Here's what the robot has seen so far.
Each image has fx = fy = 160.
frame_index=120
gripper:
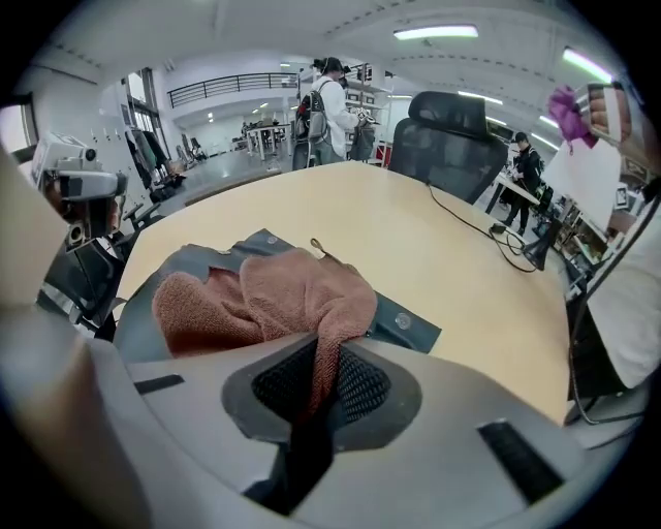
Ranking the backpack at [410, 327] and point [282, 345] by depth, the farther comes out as the backpack at [410, 327].
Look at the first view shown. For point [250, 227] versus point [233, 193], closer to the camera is point [250, 227].
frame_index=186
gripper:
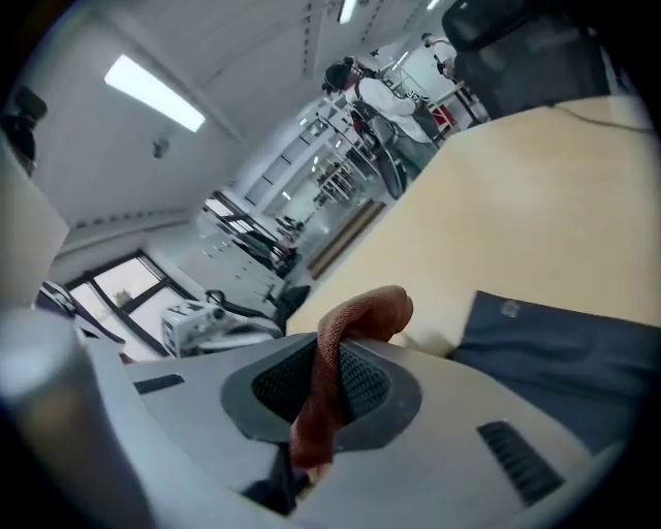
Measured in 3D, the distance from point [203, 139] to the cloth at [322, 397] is 307 cm.
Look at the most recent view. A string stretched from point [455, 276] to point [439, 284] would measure 3 cm.
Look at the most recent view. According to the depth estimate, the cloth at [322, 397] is 8 cm from the camera.
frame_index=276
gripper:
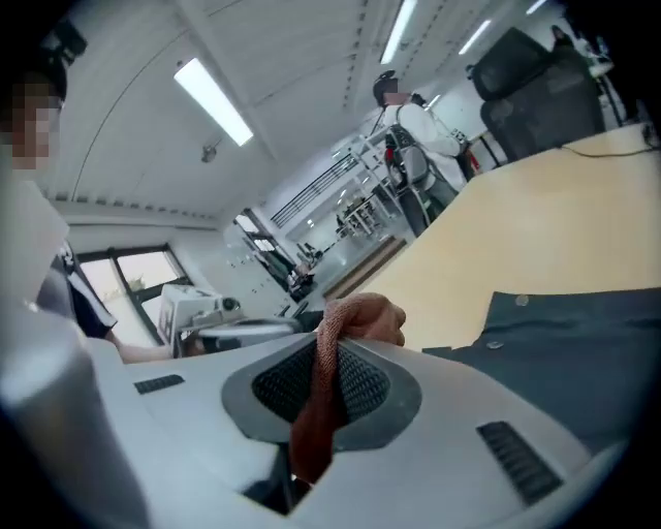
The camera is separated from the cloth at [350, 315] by 10 cm.
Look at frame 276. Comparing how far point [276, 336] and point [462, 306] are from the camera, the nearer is point [276, 336].
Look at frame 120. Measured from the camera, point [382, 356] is 7 cm away.
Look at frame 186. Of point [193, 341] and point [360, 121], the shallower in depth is point [193, 341].
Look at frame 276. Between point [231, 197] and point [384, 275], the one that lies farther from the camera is point [231, 197].
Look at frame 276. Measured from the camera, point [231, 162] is 205 cm away.
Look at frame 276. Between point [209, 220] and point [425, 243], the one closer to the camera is point [425, 243].
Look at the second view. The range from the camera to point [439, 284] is 20 cm.
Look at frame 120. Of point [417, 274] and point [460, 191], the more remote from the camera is point [460, 191].
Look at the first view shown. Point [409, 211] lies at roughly 36 cm from the camera.
